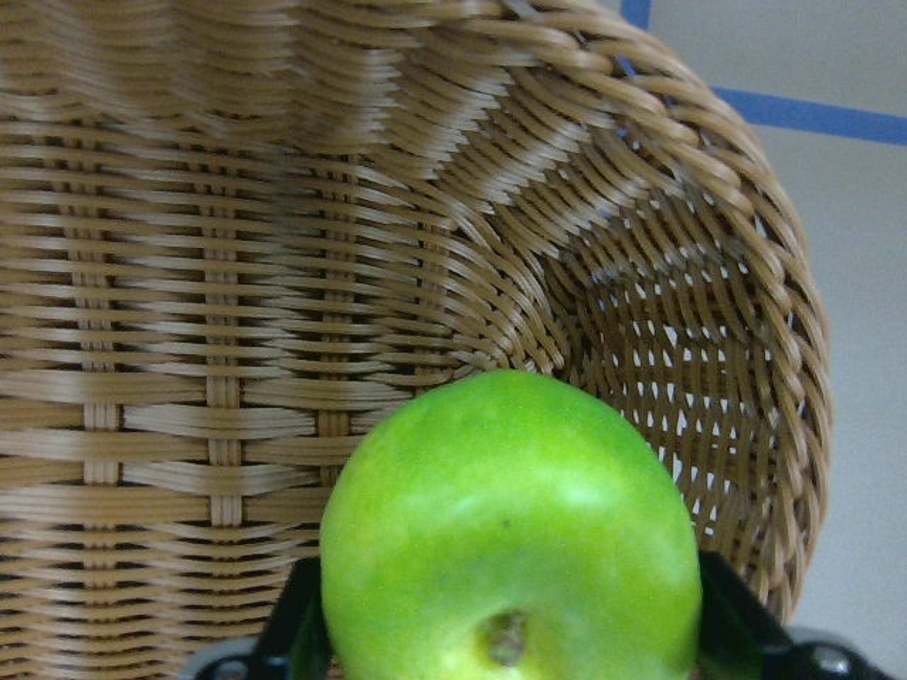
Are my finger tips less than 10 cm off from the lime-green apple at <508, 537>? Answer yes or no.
yes
